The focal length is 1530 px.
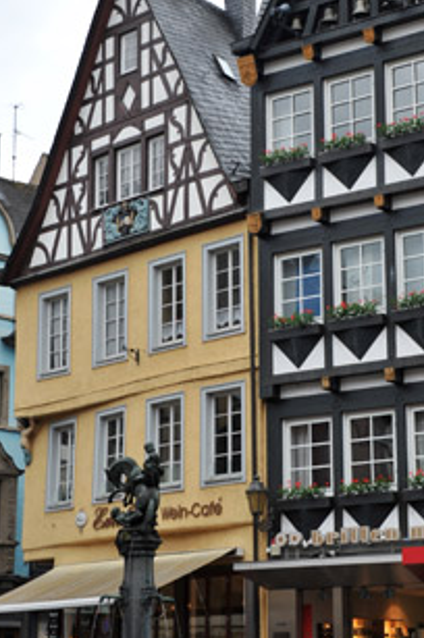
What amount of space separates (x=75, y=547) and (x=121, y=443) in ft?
8.15

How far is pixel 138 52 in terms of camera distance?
32.7 meters

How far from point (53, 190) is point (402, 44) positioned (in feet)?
32.0

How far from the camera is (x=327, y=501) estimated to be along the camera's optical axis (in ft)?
89.2

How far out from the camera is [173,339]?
30.8 metres

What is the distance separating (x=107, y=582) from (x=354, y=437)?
5627 millimetres

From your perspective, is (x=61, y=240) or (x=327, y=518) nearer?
(x=327, y=518)

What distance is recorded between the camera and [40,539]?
32901 millimetres

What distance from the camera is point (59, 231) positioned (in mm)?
33840

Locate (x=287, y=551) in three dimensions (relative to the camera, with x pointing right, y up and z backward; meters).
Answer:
(1.36, -4.18, -27.41)

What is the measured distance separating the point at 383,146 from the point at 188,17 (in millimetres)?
8084

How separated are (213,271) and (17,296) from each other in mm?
6295

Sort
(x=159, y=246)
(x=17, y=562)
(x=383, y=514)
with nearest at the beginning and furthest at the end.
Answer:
(x=383, y=514)
(x=159, y=246)
(x=17, y=562)

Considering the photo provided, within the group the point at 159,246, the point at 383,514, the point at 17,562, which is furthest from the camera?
the point at 17,562

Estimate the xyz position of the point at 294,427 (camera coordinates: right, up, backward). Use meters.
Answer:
(1.52, -2.01, -28.35)

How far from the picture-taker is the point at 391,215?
27409 millimetres

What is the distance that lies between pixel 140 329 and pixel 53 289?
3.22m

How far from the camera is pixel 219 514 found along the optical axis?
28.8m

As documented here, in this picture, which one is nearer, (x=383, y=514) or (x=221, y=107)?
(x=383, y=514)

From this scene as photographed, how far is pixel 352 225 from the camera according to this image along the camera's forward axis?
1101 inches

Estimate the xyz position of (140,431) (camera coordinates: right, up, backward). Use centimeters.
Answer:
(-144, -226, -3093)

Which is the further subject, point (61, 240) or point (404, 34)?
point (61, 240)

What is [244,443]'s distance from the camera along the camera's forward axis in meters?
28.8
